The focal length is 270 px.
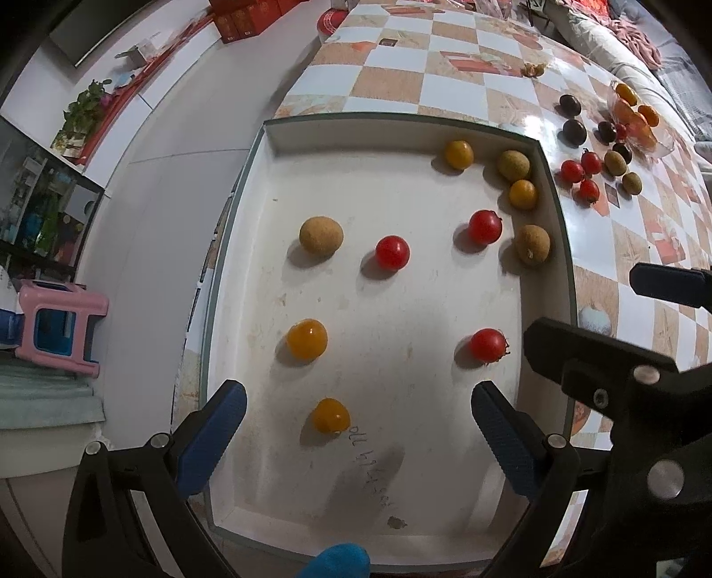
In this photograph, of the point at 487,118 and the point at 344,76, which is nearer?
the point at 487,118

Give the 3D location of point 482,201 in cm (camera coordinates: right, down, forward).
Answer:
(8.9, -7.4, 17.5)

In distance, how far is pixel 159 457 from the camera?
5.3cm

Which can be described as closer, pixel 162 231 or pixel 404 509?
pixel 404 509

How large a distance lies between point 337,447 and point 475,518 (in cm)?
11.2

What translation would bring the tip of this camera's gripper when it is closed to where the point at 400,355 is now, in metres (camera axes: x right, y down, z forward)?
(0.025, -0.005, 0.028)

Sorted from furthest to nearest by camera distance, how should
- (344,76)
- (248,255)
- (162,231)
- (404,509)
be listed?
(162,231) > (344,76) > (248,255) > (404,509)

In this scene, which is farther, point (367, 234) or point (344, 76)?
point (344, 76)

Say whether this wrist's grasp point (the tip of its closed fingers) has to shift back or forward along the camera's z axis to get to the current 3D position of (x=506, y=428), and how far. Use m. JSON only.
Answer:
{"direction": "back", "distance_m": 0.056}

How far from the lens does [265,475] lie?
149mm

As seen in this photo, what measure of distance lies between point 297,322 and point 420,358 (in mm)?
78

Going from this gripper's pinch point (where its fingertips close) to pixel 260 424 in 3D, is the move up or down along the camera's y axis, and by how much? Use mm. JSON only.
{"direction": "down", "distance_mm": 42}

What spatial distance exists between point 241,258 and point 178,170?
1.159m

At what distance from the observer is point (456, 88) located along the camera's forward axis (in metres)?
0.202

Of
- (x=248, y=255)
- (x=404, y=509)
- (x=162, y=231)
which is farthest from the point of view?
(x=162, y=231)

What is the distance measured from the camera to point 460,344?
15.7cm

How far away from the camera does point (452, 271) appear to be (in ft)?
0.546

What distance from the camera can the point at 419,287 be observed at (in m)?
0.166

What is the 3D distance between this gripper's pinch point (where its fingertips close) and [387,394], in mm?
34

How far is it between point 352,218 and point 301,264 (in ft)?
0.150

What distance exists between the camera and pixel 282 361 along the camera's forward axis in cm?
16.3

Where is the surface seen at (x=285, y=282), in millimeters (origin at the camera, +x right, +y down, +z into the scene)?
(-48, -14, 173)

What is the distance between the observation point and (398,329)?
16.2 centimetres

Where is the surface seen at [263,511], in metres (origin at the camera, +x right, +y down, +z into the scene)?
(-0.067, 0.146, 0.144)

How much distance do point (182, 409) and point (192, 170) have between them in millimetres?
1119

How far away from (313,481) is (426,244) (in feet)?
0.555

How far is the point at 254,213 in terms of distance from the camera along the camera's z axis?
180 mm
